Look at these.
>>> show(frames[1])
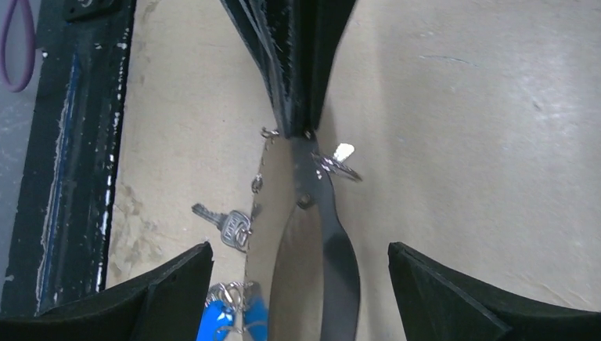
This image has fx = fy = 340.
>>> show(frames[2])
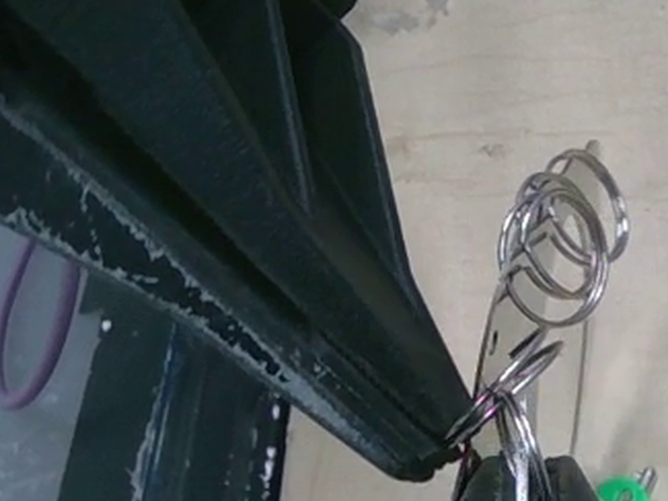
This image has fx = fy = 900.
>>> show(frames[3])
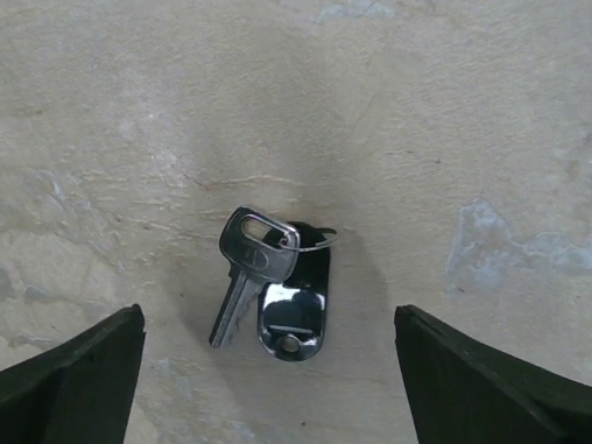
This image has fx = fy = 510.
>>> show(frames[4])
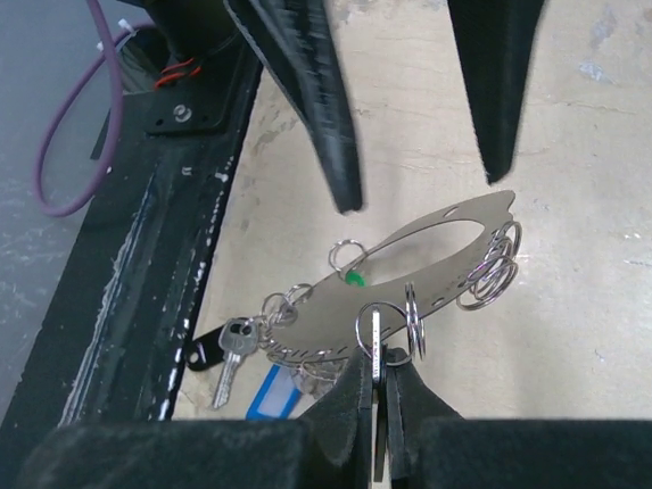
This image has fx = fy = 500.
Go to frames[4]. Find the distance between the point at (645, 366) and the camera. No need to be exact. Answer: 224 mm
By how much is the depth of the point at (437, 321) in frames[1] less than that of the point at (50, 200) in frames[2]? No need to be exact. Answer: 25 mm
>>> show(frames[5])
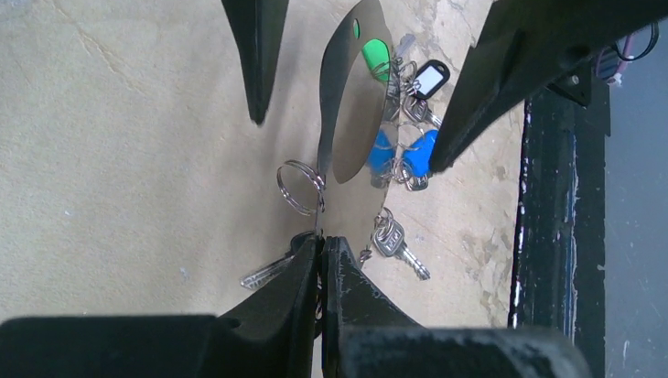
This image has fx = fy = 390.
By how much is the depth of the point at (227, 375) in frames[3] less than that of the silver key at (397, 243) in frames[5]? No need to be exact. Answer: 83 mm
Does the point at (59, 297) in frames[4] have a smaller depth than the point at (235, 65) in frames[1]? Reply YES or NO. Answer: NO
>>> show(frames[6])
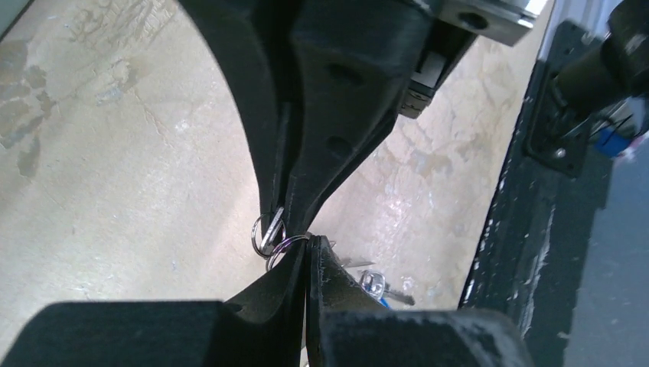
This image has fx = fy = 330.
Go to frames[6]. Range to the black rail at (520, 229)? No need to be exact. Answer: 330 mm
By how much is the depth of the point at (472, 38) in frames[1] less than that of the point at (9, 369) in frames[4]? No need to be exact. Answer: 137 mm
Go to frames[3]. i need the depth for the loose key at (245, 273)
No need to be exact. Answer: 161 mm
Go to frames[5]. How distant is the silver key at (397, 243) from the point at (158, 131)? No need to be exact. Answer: 159 mm
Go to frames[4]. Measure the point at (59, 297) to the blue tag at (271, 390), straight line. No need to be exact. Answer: 177 mm
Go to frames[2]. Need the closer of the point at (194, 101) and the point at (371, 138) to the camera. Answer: the point at (194, 101)
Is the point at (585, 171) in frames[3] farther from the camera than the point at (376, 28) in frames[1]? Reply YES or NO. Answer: NO
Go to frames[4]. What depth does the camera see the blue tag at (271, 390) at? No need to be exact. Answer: 286 mm
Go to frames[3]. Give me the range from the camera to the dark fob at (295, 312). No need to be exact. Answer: 164 mm
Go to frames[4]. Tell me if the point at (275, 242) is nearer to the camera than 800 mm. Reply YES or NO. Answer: YES
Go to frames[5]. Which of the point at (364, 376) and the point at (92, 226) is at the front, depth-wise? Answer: the point at (364, 376)
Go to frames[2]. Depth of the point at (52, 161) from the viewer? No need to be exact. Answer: 116 mm
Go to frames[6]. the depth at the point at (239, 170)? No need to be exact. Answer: 284 mm
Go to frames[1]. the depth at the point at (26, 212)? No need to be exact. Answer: 317 mm
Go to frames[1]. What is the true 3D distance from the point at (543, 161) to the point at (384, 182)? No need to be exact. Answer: 87 mm
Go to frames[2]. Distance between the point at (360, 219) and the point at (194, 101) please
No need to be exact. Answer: 42 mm
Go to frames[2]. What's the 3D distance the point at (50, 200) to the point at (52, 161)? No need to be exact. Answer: 5 mm
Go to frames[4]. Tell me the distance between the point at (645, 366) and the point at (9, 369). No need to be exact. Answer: 386 mm
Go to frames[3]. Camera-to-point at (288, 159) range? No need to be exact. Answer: 150 mm
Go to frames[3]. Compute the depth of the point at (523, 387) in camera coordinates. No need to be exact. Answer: 81 mm
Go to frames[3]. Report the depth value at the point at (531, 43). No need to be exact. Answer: 135 mm
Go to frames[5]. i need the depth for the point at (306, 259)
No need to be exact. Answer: 122 mm
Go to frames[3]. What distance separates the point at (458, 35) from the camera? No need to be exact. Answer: 135 mm
